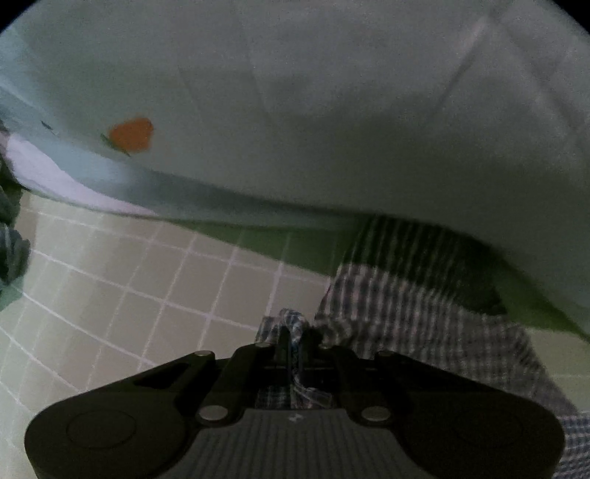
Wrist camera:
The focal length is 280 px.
Q: For this image, determine the depth of the spot at [445, 330].
A: Approx. 18.1 cm
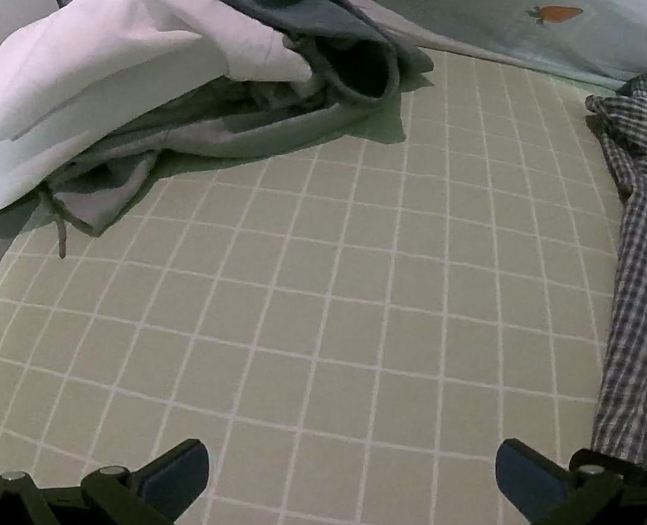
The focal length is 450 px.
Q: For this image, determine the depth of the spot at [474, 432].
A: Approx. 22.9 cm
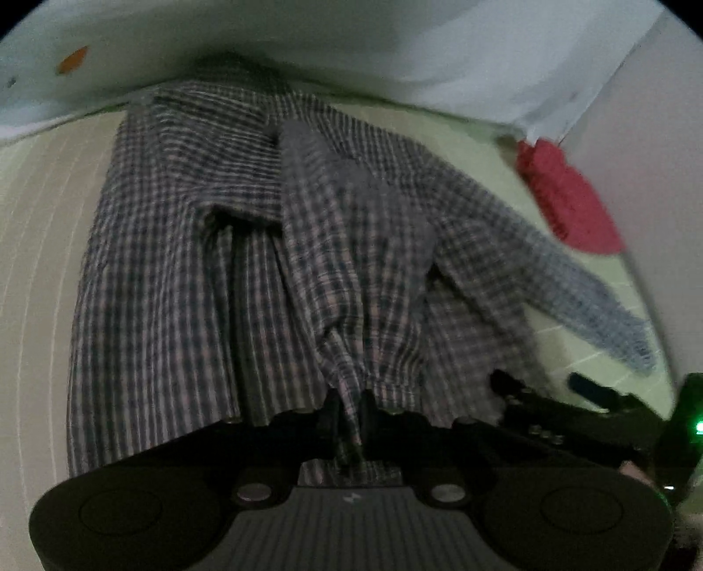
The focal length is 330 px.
Q: For this image, determine the depth of the spot at [260, 329].
A: Approx. 20.2 cm
